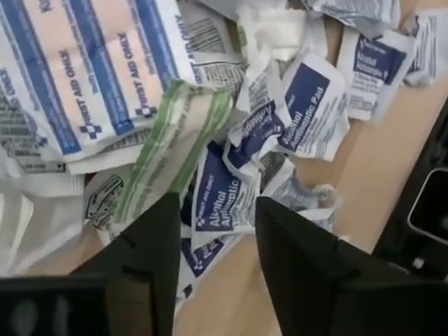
Q1. fingertips—the plain white packet at [429, 26] distance? (Unit: cm)
A1. ~17.5 cm

Q2. left/right distance from the fingertips to the slim green-striped packet at [196, 106]
(Unit: cm)
A2. left 0.9 cm

Q3. Need the vertical delta between the gripper's pointing axis and the slim green-striped packet at [196, 106] in gripper coordinates. (Unit: cm)
A3. up 3.3 cm

